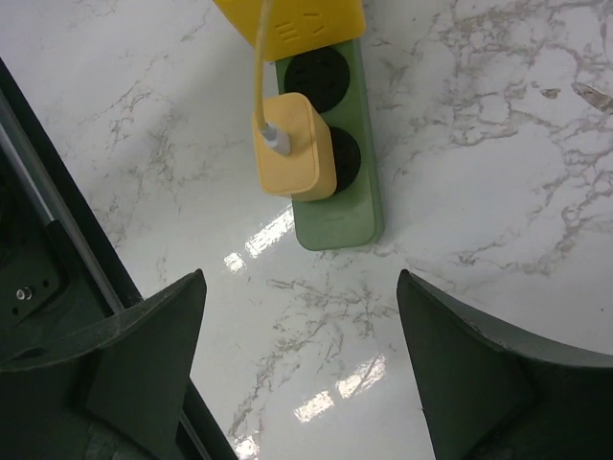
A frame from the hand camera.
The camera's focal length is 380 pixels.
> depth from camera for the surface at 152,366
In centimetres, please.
9.9 cm
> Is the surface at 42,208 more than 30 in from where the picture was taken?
no
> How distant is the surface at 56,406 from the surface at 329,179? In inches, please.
5.3 in
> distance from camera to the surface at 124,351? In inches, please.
3.3 in
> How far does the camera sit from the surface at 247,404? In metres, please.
0.251 m
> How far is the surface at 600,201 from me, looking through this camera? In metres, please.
0.191 m
